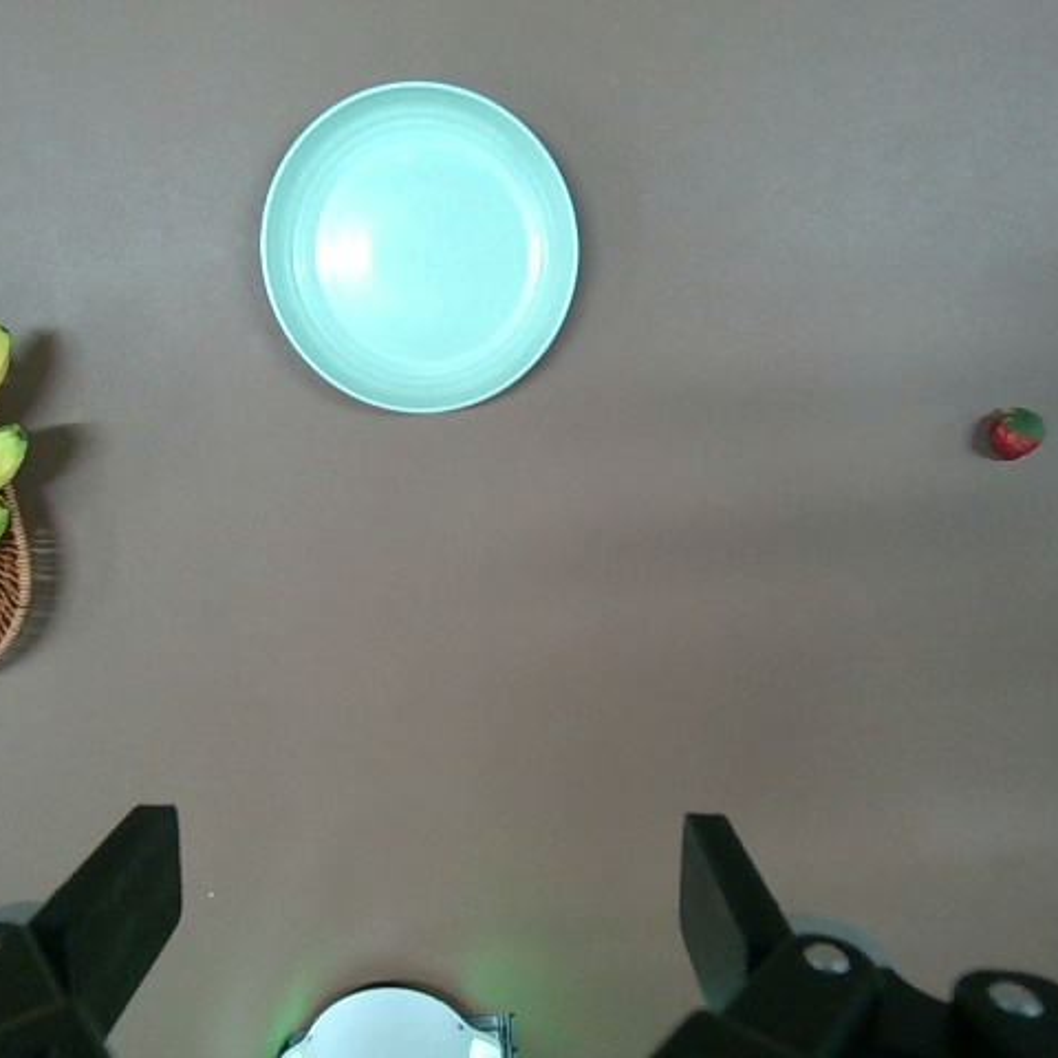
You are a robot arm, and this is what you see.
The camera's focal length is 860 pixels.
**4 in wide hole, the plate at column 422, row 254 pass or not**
No

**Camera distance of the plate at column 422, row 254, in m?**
That's 0.553 m.

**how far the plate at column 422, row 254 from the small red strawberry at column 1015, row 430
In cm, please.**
That's roughly 41.2 cm.

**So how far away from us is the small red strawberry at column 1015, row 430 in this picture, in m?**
Roughly 0.569 m from the viewpoint.

